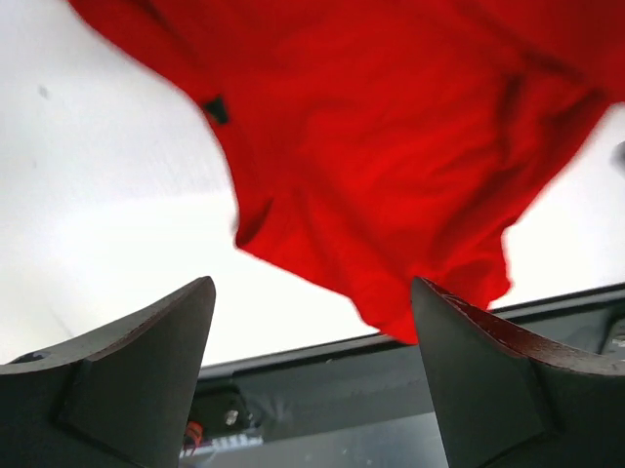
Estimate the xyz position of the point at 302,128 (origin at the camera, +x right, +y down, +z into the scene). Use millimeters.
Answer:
(-9, -77, 262)

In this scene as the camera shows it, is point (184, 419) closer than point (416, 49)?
Yes

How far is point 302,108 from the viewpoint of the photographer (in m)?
0.256

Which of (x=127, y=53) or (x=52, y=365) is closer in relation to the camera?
(x=52, y=365)

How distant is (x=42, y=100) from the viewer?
23.8 cm

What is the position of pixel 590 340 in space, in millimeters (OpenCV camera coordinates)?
(308, 113, 424)

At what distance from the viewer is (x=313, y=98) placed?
253mm

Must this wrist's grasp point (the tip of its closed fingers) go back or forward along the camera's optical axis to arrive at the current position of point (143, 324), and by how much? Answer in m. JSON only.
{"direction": "back", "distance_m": 0.055}

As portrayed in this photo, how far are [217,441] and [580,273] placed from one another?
437 mm

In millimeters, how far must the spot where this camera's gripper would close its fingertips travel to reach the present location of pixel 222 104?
153

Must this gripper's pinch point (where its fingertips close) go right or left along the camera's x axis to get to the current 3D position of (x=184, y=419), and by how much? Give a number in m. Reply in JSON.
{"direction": "left", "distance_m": 0.039}

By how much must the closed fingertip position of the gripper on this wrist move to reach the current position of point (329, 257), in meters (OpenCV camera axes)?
(0.013, -0.003, 0.155)

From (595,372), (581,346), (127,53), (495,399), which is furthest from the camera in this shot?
(581,346)

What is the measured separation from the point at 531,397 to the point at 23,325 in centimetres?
40.1

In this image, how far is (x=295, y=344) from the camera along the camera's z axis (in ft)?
1.255

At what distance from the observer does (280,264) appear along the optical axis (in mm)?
309

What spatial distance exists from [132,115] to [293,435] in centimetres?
39.4

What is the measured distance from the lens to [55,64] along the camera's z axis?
8.97 inches

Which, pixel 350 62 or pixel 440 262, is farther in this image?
pixel 440 262

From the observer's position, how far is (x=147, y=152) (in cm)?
26.3

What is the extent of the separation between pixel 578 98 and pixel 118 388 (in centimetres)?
31.5

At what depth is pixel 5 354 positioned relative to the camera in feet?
1.150

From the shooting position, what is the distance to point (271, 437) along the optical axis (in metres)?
0.459

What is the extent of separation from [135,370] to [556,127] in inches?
11.86

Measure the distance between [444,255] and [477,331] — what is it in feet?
0.778

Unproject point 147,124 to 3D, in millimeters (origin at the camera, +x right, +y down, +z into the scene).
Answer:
(-111, -77, 253)

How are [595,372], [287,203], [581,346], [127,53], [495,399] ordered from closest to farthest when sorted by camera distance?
1. [595,372]
2. [495,399]
3. [127,53]
4. [287,203]
5. [581,346]
